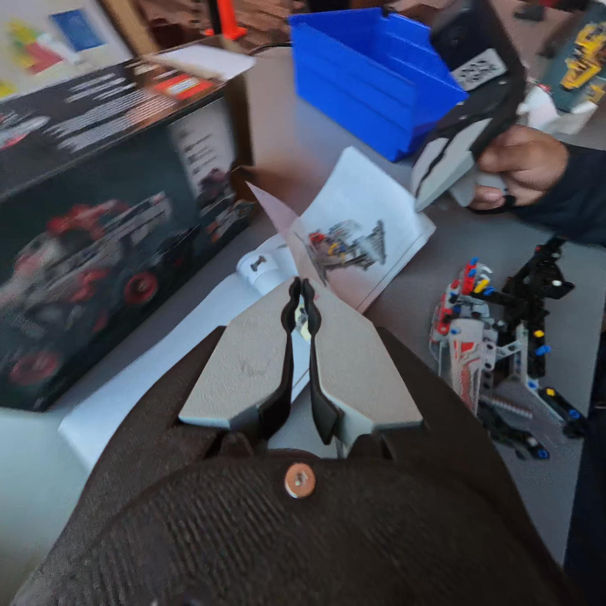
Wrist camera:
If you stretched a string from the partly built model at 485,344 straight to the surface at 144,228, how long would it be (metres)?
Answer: Approximately 0.277 meters
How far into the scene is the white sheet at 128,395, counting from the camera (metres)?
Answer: Approximately 0.208 meters
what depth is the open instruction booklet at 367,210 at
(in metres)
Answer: Approximately 0.278 meters
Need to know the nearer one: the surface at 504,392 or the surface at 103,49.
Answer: The surface at 504,392
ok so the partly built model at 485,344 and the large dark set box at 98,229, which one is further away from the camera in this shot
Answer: The partly built model
